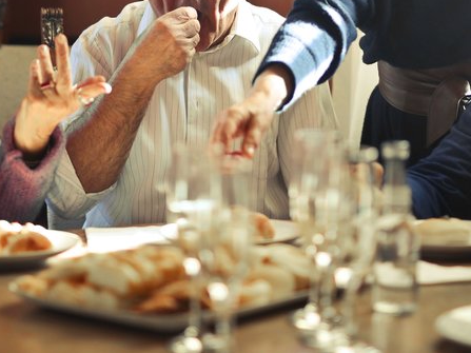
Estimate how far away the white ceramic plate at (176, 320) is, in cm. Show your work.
Edge pixels: (9, 292), (304, 303)
Physical size ≈ 34.3 cm
Apparent size = √((304 - 9)² + (303 - 292)²) = 295 px
Focal length ≈ 1190 px
Depth = focal length × physical size / apparent size = 1190 × 34.3 / 295 = 138.4 cm
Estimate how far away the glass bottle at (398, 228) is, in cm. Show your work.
Edge pixels: (399, 140), (393, 315)
Physical size ≈ 20.2 cm
Apparent size = √((399 - 393)² + (315 - 140)²) = 175 px
Depth = focal length × physical size / apparent size = 1190 × 20.2 / 175 = 137.4 cm
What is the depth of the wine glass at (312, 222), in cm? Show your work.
Edge pixels: (319, 130), (306, 338)
Physical size ≈ 23.1 cm
Apparent size = √((319 - 306)² + (338 - 130)²) = 208 px
Depth = focal length × physical size / apparent size = 1190 × 23.1 / 208 = 132.2 cm
